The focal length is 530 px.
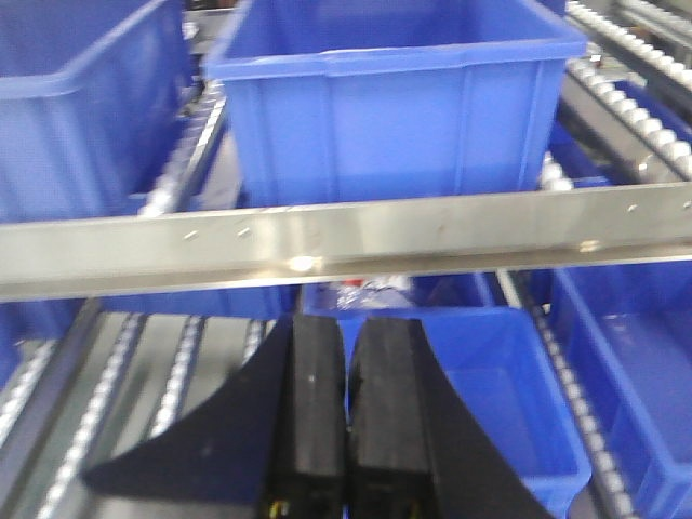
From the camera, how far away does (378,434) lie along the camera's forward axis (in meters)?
0.082

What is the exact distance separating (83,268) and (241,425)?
1.857ft

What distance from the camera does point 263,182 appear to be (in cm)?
57.9

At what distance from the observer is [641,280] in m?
1.070

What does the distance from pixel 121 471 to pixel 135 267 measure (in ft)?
1.808

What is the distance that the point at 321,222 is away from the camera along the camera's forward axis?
0.563 m

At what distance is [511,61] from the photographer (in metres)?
0.504

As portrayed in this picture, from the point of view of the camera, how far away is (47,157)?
0.543 meters

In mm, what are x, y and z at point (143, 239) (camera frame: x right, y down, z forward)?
(-200, 3, 561)

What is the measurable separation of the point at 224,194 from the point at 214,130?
8.83 inches

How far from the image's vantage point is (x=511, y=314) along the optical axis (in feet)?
3.073

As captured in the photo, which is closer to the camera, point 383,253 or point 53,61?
point 383,253

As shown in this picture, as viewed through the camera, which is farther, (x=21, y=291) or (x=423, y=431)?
(x=21, y=291)

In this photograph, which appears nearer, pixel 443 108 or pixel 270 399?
pixel 270 399

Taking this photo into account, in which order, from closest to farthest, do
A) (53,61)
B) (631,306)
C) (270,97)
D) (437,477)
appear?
(437,477) < (270,97) < (53,61) < (631,306)

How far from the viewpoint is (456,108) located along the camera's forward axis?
53.7cm

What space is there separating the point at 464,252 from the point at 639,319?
0.700m

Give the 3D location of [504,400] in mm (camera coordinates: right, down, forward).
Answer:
(303, 294, 962)

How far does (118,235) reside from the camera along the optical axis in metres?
0.558

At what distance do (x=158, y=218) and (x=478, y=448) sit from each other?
1.689ft

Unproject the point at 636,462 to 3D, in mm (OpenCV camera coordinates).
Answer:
(441, 331, 790)

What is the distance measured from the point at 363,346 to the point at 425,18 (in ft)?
2.986

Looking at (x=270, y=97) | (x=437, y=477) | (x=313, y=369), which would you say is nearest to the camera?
(x=437, y=477)
